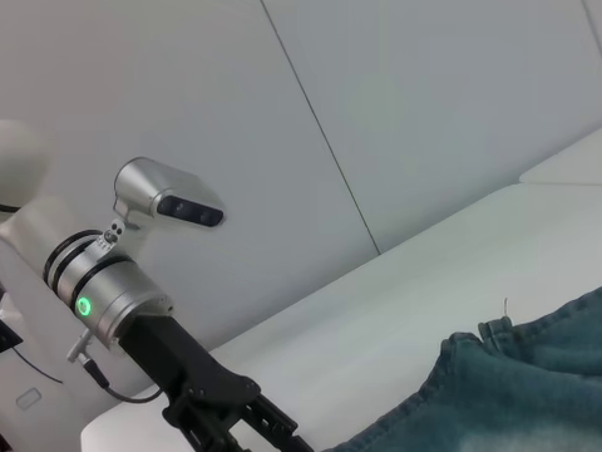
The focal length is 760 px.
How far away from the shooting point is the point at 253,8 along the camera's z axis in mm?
888

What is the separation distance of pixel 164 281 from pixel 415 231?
0.32 meters

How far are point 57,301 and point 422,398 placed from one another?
0.50 metres

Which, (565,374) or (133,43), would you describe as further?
(133,43)

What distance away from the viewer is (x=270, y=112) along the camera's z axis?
908 mm

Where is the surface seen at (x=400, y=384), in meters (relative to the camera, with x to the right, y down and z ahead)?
(0.077, 0.123, 0.586)

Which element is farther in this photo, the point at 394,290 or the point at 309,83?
the point at 309,83

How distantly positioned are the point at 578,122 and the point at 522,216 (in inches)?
10.00

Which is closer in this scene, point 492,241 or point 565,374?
point 565,374

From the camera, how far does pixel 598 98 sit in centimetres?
99.6

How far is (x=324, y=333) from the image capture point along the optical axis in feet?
2.53

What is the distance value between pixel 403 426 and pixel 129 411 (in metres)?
0.41

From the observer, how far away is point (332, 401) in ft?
2.02

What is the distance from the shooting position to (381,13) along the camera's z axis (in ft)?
3.02

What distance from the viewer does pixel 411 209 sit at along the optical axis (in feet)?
3.16

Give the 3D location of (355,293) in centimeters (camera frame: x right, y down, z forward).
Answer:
(6.0, 7.4, 83.9)

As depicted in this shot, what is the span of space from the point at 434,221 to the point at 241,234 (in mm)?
250

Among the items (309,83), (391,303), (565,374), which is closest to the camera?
(565,374)

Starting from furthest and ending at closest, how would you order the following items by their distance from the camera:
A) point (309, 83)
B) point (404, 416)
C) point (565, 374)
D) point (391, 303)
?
point (309, 83), point (391, 303), point (404, 416), point (565, 374)

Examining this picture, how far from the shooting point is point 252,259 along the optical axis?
36.47 inches

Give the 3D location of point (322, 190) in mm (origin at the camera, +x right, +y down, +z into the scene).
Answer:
(27, -44, 935)

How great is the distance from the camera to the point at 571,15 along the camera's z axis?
0.97m

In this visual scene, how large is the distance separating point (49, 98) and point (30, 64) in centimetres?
3.9
